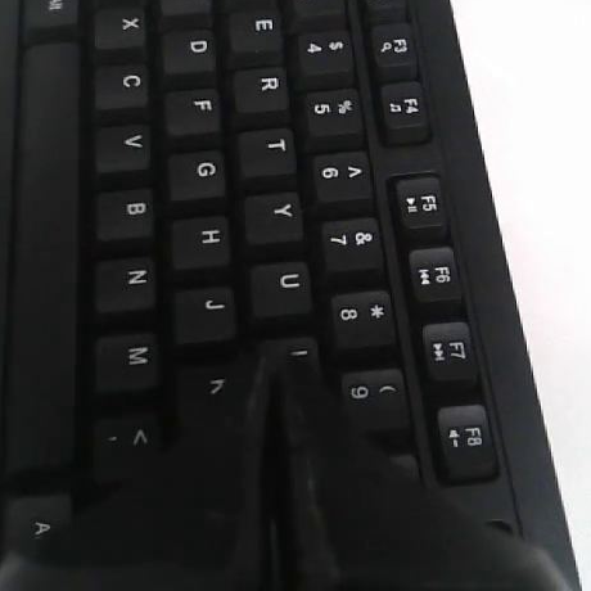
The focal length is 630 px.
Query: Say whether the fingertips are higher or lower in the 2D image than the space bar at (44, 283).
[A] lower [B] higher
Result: A
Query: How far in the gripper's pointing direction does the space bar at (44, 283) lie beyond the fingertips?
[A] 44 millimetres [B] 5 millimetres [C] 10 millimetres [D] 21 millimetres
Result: A
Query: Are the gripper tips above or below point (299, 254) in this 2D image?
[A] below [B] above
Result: A
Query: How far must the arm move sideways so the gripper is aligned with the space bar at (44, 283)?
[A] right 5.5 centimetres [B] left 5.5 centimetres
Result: B
